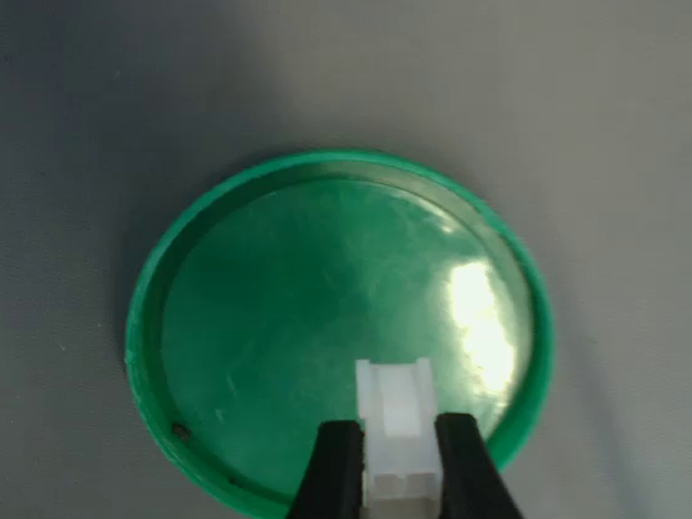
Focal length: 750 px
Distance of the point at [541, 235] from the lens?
154 millimetres
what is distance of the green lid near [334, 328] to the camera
156 millimetres
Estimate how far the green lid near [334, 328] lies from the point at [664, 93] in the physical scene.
79 millimetres
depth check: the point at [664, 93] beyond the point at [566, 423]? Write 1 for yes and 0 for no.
0
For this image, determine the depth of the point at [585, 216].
152 millimetres
